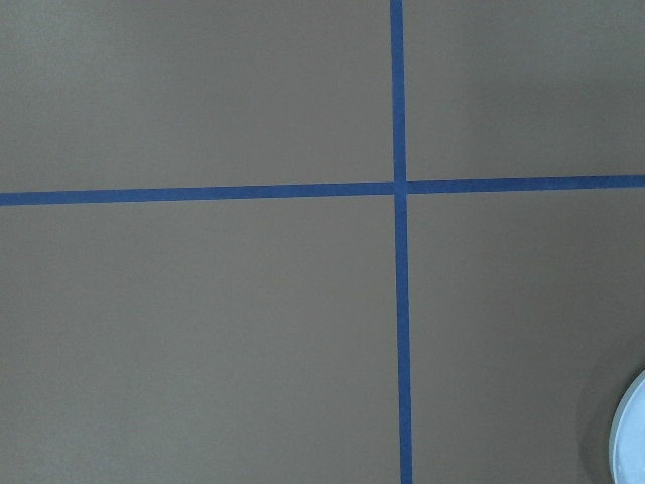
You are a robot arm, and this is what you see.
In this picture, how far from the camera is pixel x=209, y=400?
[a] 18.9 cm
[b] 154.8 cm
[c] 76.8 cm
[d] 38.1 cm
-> [d] 38.1 cm
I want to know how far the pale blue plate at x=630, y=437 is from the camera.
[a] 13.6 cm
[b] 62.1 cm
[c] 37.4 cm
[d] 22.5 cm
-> [c] 37.4 cm
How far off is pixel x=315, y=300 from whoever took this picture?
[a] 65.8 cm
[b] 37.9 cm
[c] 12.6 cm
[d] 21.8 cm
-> [b] 37.9 cm
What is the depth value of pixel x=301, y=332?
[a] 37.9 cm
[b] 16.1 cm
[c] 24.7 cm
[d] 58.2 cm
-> [a] 37.9 cm
